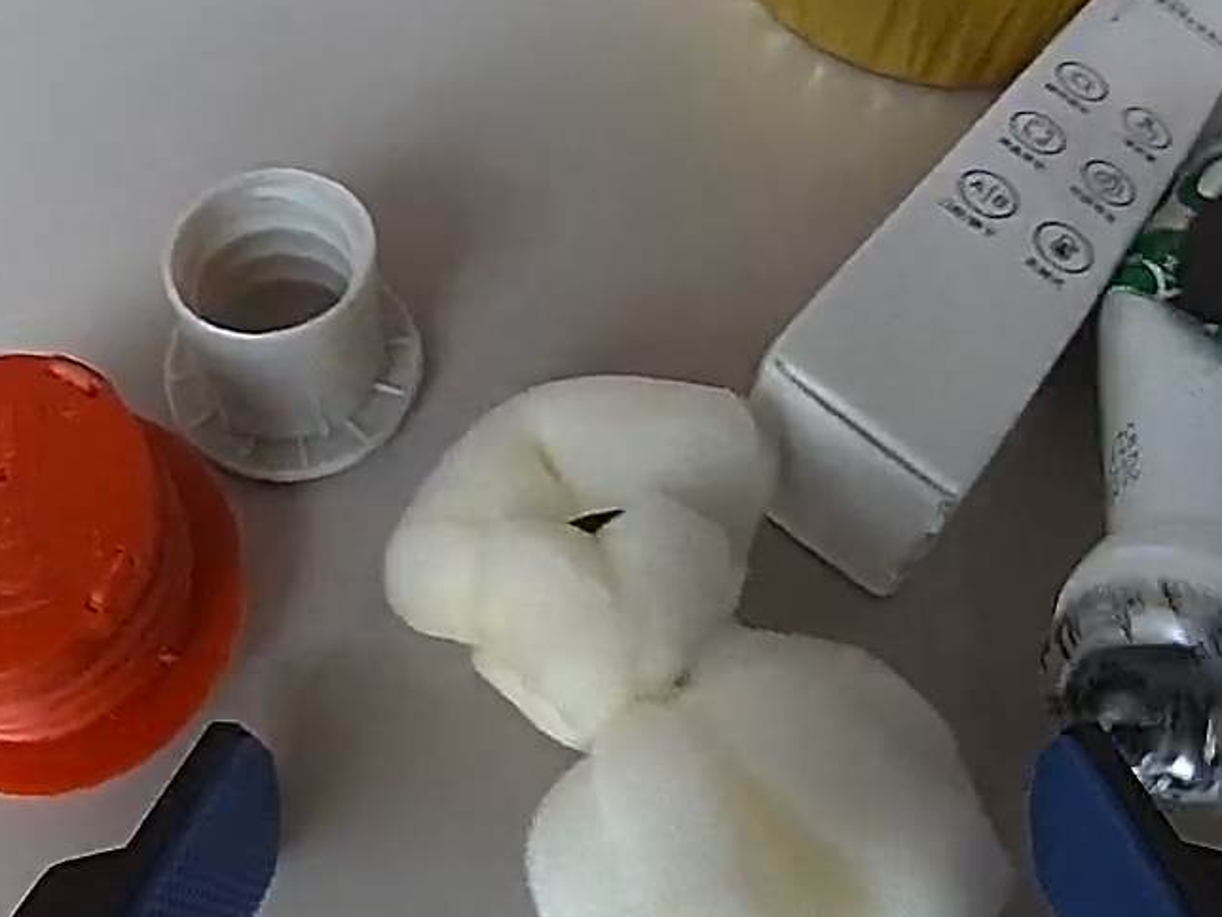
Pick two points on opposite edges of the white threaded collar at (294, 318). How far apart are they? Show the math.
Actual span ≈ 3.7 cm
Edge pixels: (294, 169), (294, 485)
Span in pixels = 485 - 169 = 316 px
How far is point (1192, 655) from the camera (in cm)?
10.5
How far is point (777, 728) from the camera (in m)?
0.106
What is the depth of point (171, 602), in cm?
10.6
